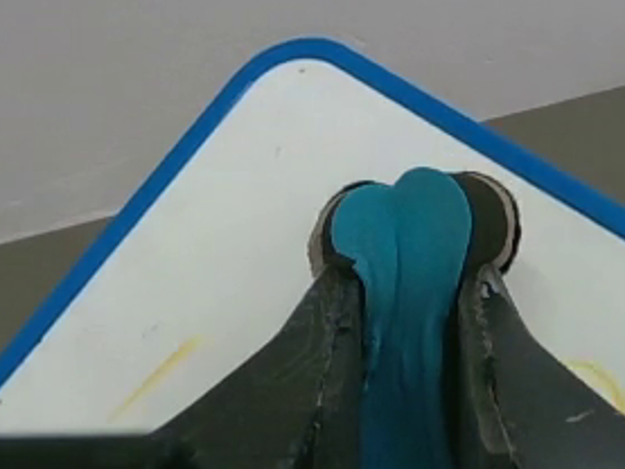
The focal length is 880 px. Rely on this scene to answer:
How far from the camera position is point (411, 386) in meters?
0.13

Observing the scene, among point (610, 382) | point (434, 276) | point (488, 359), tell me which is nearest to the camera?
point (488, 359)

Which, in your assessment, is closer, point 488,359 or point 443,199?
point 488,359

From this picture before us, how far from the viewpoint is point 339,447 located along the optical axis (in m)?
0.09

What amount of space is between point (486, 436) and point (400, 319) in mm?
48

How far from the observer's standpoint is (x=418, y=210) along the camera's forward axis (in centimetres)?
13.4

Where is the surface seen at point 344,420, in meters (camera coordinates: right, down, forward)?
(0.003, 0.019, 0.090)

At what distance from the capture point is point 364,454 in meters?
0.12

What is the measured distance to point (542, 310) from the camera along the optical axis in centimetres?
16.5

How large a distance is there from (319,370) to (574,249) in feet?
0.27

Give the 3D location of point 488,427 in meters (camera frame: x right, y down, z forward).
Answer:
(0.017, 0.018, 0.084)

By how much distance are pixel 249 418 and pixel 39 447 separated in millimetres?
51

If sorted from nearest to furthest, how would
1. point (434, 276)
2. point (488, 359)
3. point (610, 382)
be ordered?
point (488, 359) < point (434, 276) < point (610, 382)

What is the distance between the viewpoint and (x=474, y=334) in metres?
0.11

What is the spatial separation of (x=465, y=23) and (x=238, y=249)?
0.34 m

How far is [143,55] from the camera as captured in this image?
0.41m

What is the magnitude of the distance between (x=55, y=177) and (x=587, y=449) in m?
0.38

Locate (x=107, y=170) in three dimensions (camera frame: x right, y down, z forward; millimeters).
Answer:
(-99, -32, 441)

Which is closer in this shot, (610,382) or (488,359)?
(488,359)

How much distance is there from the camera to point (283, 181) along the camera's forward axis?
0.649 feet

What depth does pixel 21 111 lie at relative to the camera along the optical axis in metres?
0.40

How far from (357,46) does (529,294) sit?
0.32m

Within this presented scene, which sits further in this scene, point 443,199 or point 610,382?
point 610,382
